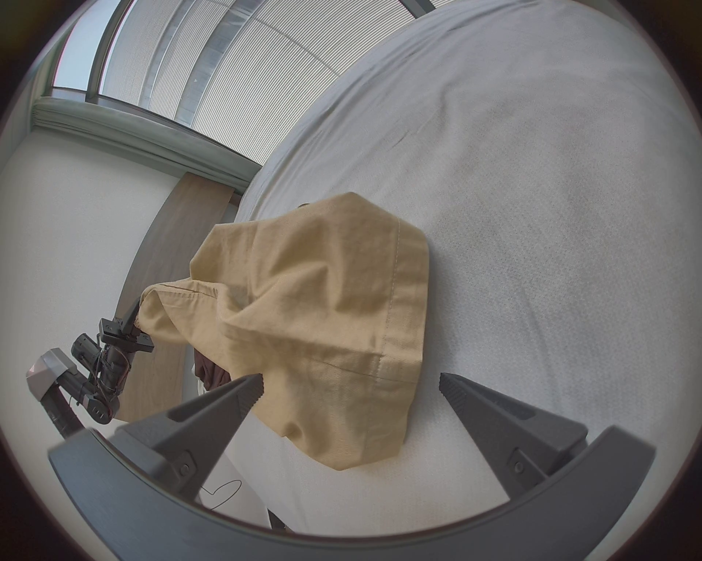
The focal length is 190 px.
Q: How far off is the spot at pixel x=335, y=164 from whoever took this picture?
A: It's 10.4 inches away.
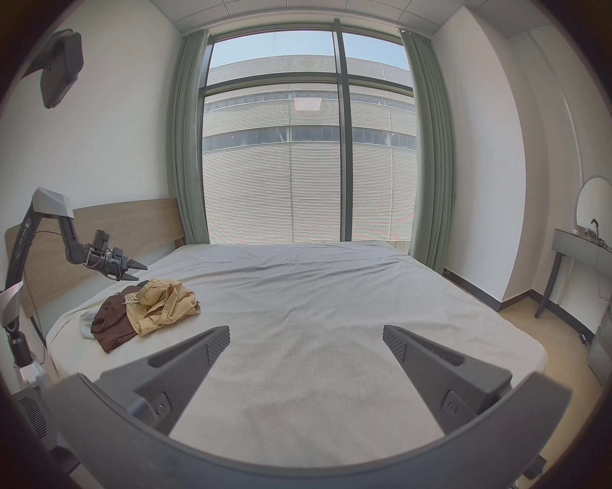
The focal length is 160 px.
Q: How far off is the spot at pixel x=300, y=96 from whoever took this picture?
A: It's 50.4 inches away.
